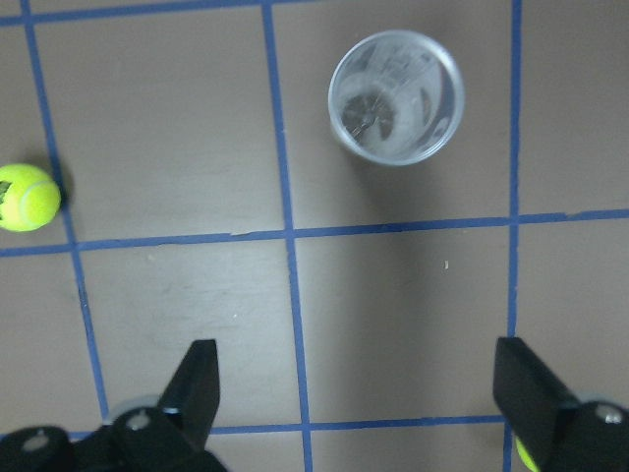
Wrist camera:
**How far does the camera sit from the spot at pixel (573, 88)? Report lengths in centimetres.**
It's about 45.1 cm away.

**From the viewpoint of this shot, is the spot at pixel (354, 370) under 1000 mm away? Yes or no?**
Yes

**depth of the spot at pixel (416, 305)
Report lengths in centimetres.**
Approximately 50.6 cm.

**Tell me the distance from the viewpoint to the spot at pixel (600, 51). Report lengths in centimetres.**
About 44.3 cm.

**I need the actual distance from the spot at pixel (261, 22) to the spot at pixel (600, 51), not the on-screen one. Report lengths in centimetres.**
Estimated: 32.9 cm.

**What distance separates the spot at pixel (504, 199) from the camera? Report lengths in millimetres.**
Close to 478 mm.

